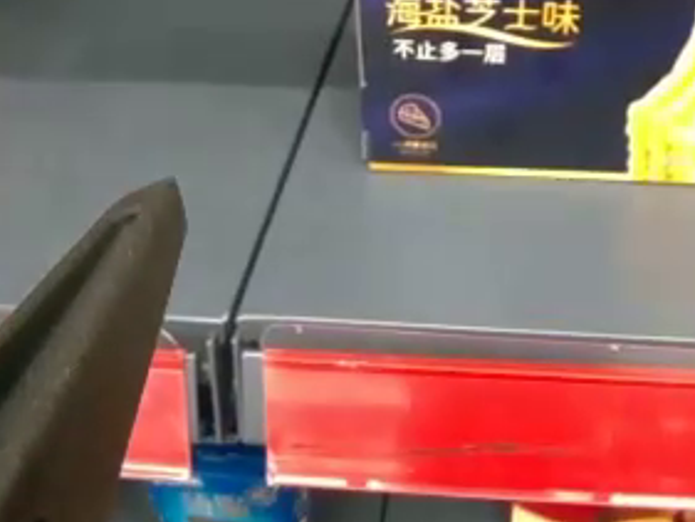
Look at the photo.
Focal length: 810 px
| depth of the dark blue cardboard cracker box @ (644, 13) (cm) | 25 |
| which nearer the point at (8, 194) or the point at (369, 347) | point at (369, 347) |
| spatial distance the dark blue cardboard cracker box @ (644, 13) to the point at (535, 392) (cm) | 12 |
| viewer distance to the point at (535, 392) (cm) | 23 |
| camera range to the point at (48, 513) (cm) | 8 |
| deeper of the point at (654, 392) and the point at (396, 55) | point at (396, 55) |
